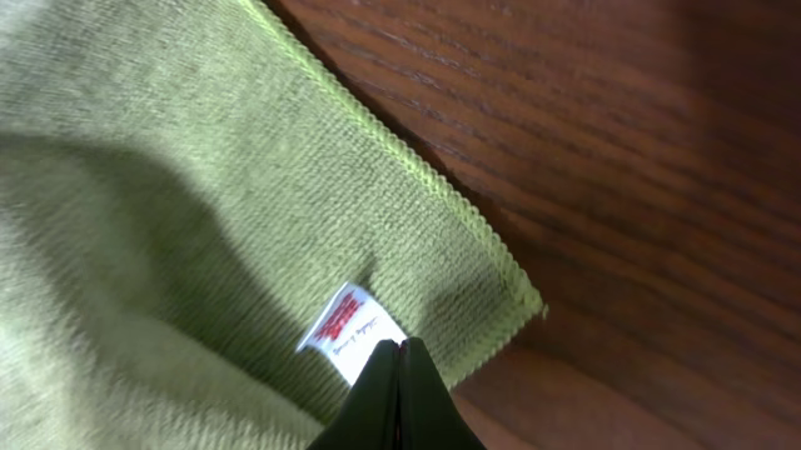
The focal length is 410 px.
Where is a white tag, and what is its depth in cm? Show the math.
Location: (354, 324)
Endpoints: (328, 358), (379, 306)
Size in the image = √((379 − 328)² + (358 − 306)²) = 73 px
Real size ≈ 2.1 cm
Distance from the camera = focal length × real size / size in the image = 410 × 2.1 / 73 = 11.8 cm
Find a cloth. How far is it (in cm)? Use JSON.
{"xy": [213, 189], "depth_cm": 11.8}
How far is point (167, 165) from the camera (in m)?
0.12
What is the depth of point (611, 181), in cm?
10.4
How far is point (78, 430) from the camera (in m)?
0.09
